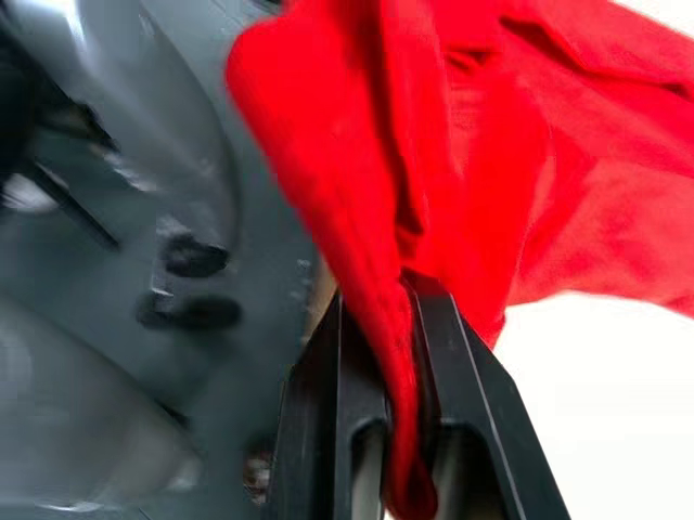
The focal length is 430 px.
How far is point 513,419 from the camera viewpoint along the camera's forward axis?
0.190 feet

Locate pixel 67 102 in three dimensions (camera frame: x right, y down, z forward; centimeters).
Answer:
(-18.8, -10.4, 28.2)

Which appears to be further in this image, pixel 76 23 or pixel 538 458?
pixel 76 23

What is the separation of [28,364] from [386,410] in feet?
0.791

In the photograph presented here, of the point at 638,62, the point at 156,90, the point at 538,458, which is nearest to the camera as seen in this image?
the point at 538,458

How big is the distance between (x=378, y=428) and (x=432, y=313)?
0.020 m

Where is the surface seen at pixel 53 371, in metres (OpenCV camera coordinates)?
(-0.165, 0.064, 0.237)

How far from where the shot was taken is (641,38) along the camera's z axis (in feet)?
0.668

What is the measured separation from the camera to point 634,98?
197 mm

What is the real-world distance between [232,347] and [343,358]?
0.837 meters

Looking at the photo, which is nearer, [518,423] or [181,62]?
[518,423]

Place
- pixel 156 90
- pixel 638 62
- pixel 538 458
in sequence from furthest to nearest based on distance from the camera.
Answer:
pixel 156 90, pixel 638 62, pixel 538 458

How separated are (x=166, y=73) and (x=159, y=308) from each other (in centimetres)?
58.4

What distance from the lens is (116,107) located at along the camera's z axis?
0.295m

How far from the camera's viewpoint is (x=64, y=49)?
255 mm

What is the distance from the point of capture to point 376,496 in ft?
0.203

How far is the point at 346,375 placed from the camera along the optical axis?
0.201 ft

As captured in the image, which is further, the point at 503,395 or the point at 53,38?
the point at 53,38

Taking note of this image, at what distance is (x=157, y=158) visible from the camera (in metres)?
0.351

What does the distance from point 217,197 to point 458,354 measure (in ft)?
1.370

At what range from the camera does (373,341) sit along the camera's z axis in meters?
0.065

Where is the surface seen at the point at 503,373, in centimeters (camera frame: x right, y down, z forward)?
(2.3, 1.7, 6.3)
